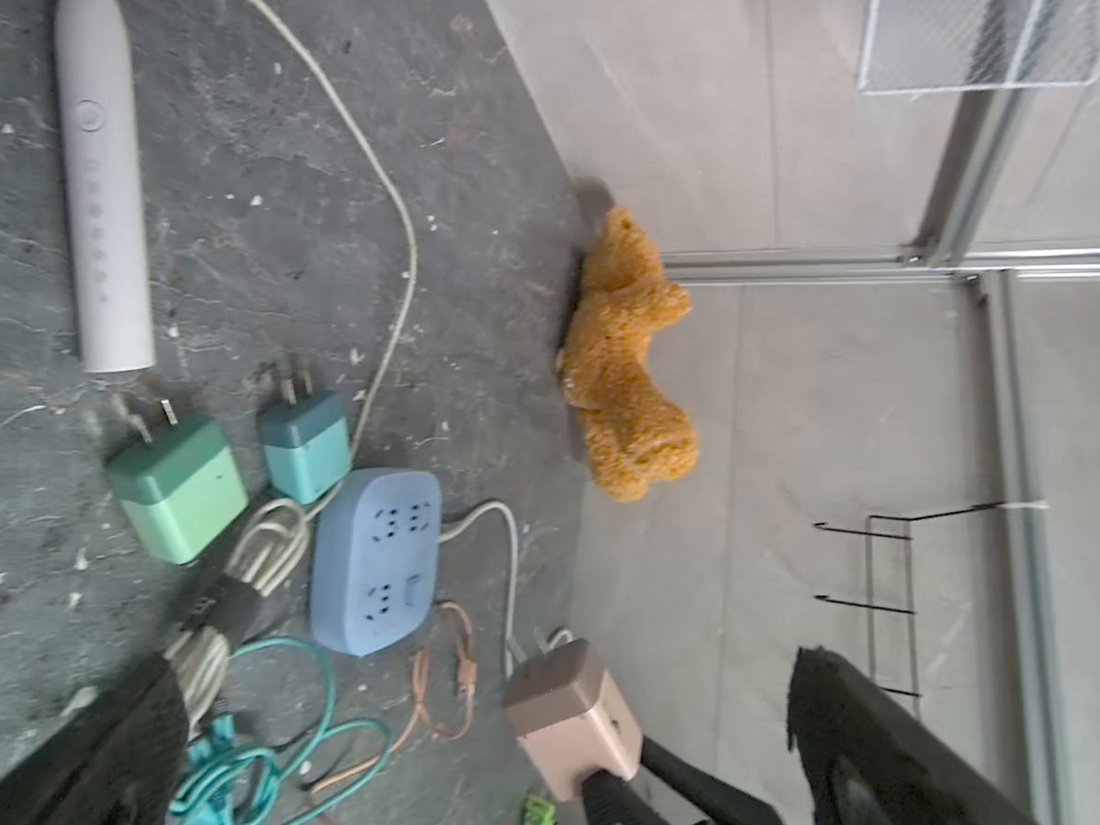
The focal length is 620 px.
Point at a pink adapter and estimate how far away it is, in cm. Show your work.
Pixel: (571, 715)
Edge pixels: (523, 750), (623, 695)
Size in the image = √((623 − 523)² + (750 − 695)²) = 114 px
Real size ≈ 4.4 cm
Depth = focal length × real size ÷ size in the image = 620 × 4.4 ÷ 114 = 23.9 cm
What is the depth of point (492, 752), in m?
0.59
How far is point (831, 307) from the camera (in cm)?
83.2
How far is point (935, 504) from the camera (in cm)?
70.5
